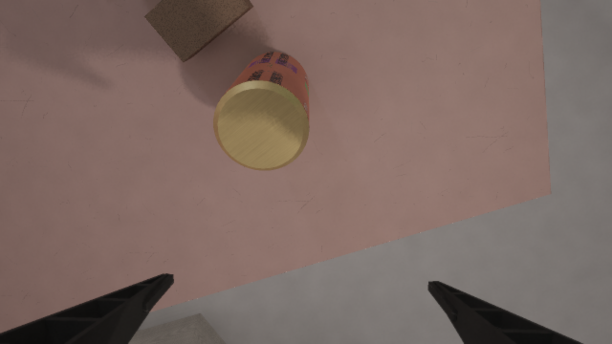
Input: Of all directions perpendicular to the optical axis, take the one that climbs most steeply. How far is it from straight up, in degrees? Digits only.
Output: 61
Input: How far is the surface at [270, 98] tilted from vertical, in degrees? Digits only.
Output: 90
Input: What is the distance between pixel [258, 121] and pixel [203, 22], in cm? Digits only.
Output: 12.1
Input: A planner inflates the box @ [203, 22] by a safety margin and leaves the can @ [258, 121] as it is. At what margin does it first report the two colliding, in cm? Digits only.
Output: 3.5
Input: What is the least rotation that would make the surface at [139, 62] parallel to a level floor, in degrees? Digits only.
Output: 0
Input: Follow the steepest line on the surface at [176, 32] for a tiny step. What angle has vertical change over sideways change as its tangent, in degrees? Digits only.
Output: 0
